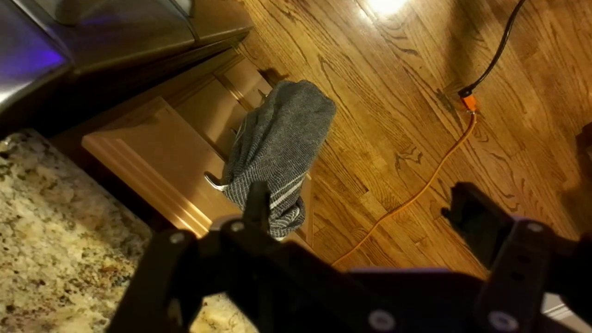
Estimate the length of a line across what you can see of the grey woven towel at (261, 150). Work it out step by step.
Actual size ~ 12.1 cm
Opposite edges: (234, 143), (311, 165)
Apparent size = sqrt((311 - 234)**2 + (165 - 143)**2) = 80 px
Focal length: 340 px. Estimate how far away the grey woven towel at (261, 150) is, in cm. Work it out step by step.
Depth = focal length * actual size / apparent size = 340 * 12.1 / 80 = 51.4 cm
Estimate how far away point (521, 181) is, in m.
1.235
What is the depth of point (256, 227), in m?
0.120
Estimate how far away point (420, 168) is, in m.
1.238
